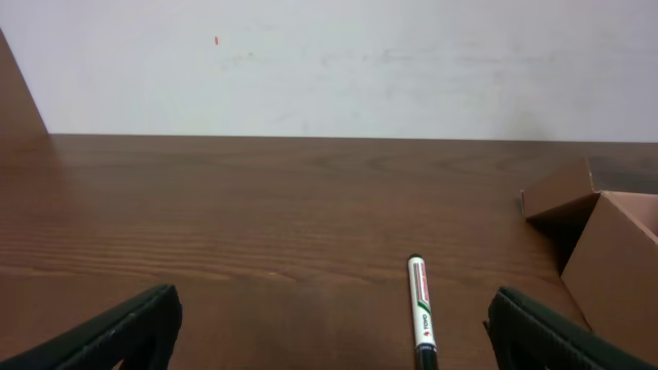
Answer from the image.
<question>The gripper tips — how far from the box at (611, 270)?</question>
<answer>Estimated at 10.6 inches.</answer>
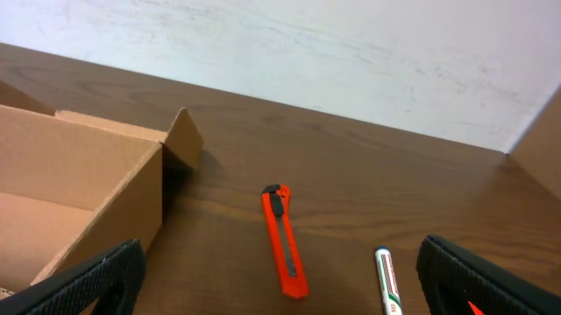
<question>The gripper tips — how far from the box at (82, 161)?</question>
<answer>Estimated at 9.3 inches.</answer>
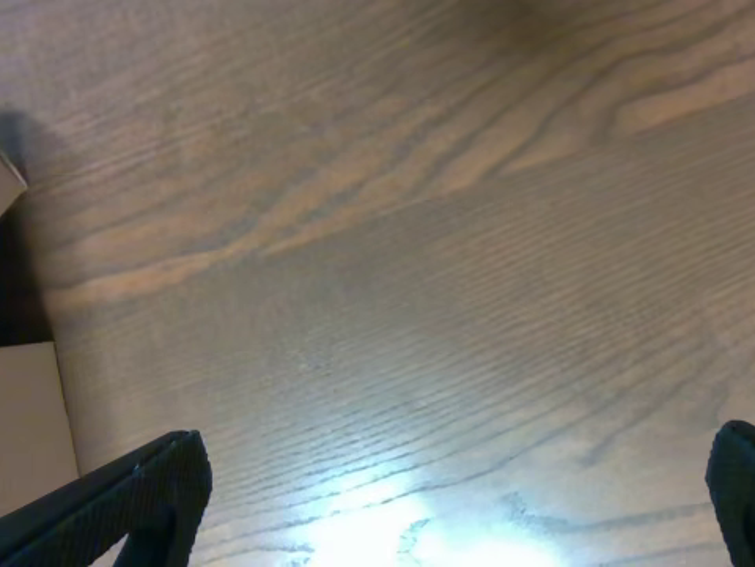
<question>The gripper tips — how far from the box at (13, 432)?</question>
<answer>Estimated at 12.0 inches.</answer>
